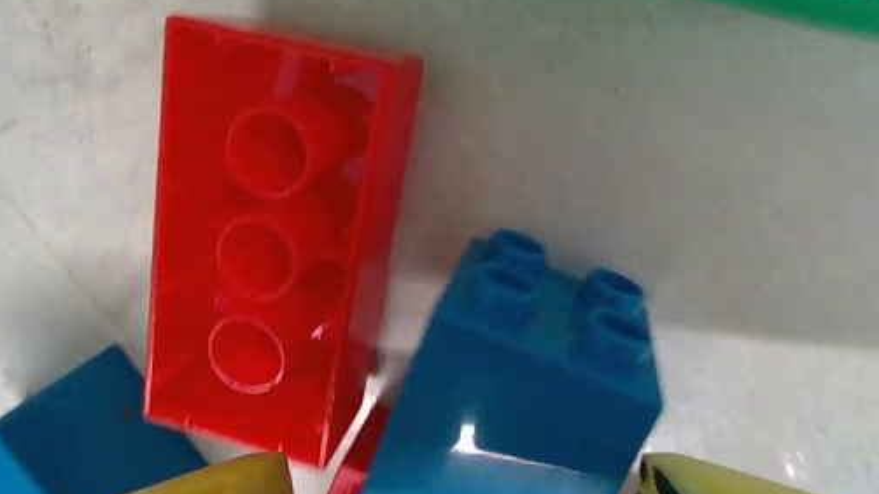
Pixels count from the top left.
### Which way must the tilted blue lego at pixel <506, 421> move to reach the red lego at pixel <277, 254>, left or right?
Left

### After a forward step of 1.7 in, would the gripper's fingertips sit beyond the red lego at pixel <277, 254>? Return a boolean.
True

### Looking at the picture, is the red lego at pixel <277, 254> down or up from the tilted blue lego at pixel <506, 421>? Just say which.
Up

